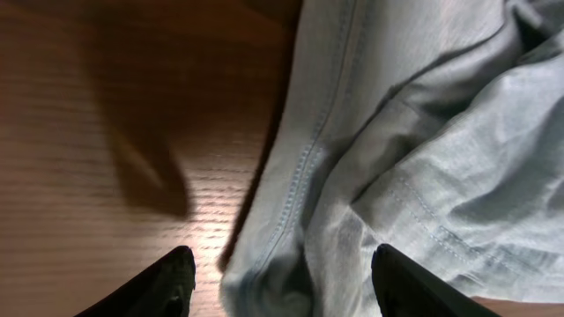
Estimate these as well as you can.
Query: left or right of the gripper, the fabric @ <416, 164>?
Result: Right.
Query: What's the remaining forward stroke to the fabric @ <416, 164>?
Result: About 31 millimetres.
